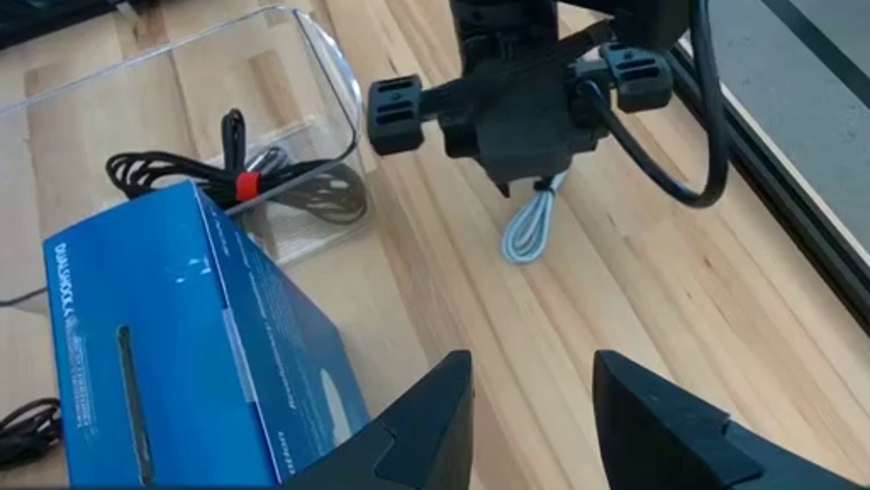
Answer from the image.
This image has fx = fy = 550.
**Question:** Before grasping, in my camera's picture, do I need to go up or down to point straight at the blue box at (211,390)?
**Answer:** Down.

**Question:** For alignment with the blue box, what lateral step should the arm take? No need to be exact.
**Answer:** Left: 10 centimetres.

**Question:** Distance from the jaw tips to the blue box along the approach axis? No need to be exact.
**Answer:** 6 centimetres.

